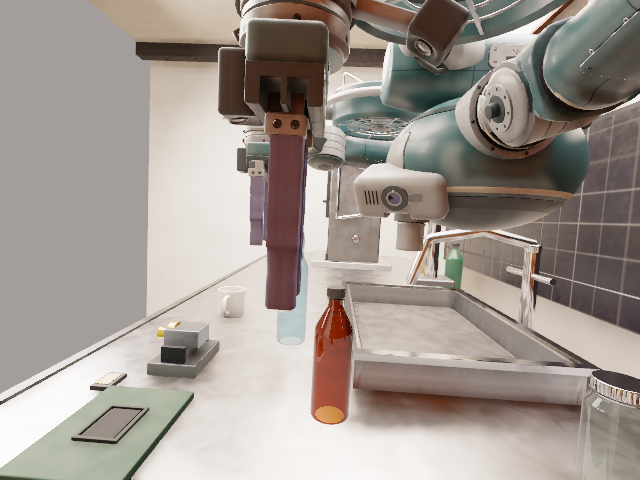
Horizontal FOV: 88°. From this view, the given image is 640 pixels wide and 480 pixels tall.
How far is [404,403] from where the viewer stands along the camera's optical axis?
55.5cm

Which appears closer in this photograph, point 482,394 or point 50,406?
point 50,406

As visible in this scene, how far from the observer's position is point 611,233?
3.654ft

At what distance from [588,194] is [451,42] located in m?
1.395

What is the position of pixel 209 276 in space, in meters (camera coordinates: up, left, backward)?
(-0.386, 1.169, -3.507)

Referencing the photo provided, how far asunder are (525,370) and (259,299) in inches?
32.96

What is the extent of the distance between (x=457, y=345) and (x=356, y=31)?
2798 mm

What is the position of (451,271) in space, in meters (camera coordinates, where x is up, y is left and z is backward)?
(-0.135, -0.564, -1.421)

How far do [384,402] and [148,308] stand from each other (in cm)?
361.5

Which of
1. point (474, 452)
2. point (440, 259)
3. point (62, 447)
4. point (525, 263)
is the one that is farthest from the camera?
point (440, 259)

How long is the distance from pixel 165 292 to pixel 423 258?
3.334 m

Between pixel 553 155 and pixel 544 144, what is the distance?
2.5 cm

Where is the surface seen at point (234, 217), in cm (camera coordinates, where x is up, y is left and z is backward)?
(23.4, 89.0, -345.2)

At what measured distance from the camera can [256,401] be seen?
1.768 ft

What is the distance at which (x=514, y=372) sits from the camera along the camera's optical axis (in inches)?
22.68

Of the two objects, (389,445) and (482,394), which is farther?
(482,394)

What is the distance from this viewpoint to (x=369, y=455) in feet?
1.407

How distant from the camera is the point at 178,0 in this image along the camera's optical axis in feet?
8.130

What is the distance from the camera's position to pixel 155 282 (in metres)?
3.540

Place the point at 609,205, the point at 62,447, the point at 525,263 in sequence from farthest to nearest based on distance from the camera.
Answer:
1. the point at 609,205
2. the point at 525,263
3. the point at 62,447

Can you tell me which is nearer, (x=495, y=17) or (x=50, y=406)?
(x=495, y=17)

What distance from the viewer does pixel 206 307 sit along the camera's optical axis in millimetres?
1049

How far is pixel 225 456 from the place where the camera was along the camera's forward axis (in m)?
0.414
